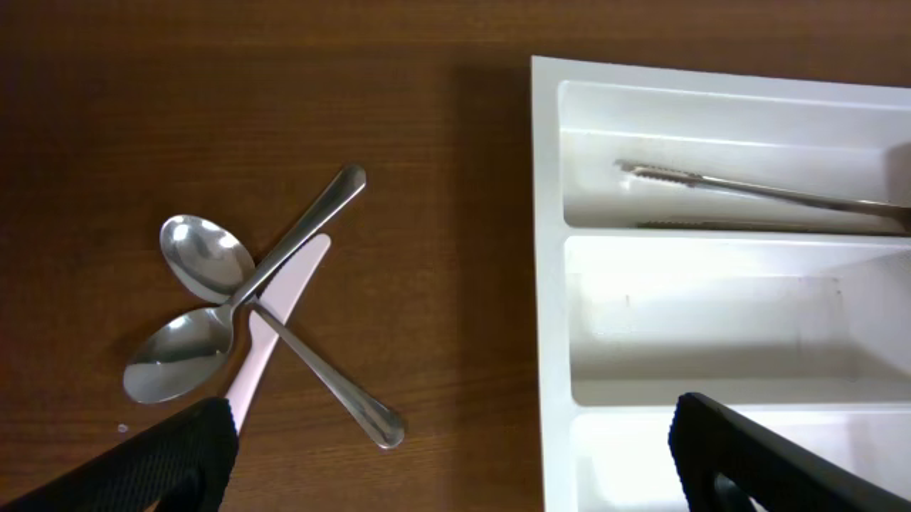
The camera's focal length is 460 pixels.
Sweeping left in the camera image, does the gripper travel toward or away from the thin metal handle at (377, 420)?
Toward

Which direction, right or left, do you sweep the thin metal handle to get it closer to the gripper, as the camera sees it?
Right

